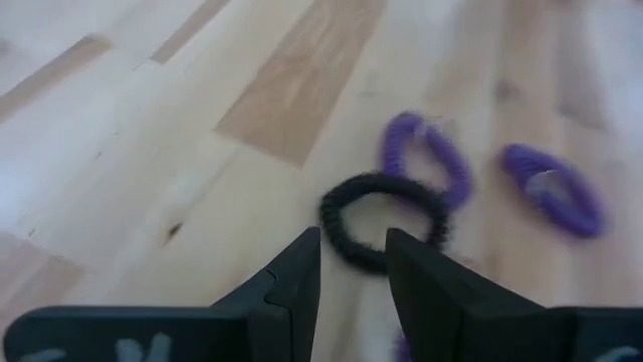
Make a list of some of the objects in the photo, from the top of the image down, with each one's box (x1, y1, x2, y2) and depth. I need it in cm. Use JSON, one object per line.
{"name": "purple hair tie", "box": [382, 112, 472, 210], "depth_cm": 17.2}
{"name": "purple hair tie", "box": [501, 144, 605, 238], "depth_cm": 17.2}
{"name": "black hair tie", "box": [319, 173, 448, 275], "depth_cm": 13.1}

